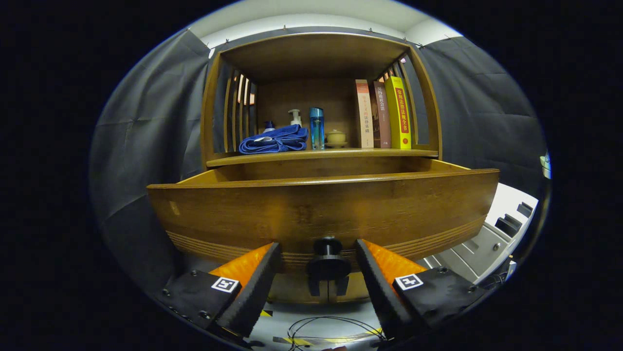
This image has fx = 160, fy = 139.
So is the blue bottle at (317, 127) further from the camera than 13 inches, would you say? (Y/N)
Y

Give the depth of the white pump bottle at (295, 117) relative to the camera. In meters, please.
The camera is 0.590 meters from the white pump bottle at (295, 117).

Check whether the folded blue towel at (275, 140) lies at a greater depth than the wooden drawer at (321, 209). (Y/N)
Y

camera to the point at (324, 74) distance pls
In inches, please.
21.1 inches from the camera.

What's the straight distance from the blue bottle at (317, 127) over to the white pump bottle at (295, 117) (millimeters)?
About 107 millimeters apart.

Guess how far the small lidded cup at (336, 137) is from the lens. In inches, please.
The small lidded cup at (336, 137) sits about 22.0 inches away.

